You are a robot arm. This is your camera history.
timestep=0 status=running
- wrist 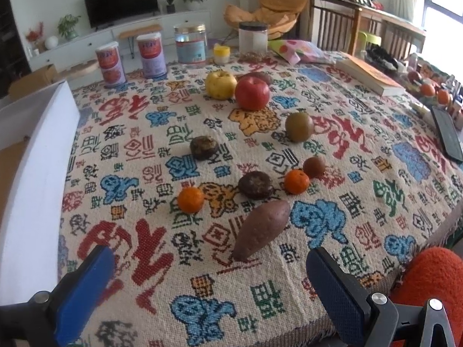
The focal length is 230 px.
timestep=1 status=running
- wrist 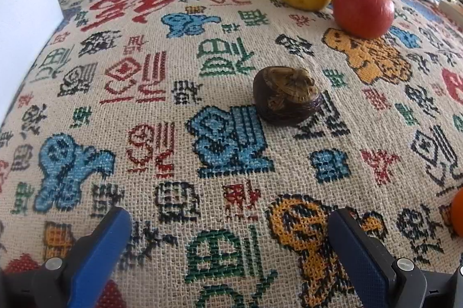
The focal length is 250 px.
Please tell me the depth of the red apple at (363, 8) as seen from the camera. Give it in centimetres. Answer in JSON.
{"estimate_cm": 18.8}
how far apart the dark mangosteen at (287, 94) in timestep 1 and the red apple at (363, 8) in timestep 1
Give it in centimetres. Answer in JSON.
{"estimate_cm": 14.8}
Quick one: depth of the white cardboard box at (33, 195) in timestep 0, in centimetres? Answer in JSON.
{"estimate_cm": 22.7}
